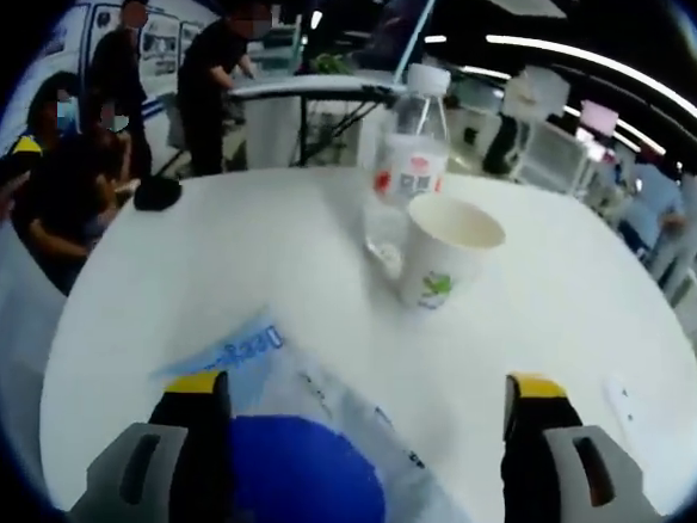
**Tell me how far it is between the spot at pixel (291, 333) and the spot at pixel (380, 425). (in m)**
0.091

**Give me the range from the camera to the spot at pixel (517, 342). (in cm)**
18.3

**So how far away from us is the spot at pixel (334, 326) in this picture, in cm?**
18.7

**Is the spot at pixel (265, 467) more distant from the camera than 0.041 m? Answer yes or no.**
Yes

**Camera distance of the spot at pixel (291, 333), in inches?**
7.0

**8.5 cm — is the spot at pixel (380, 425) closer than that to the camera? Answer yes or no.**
No

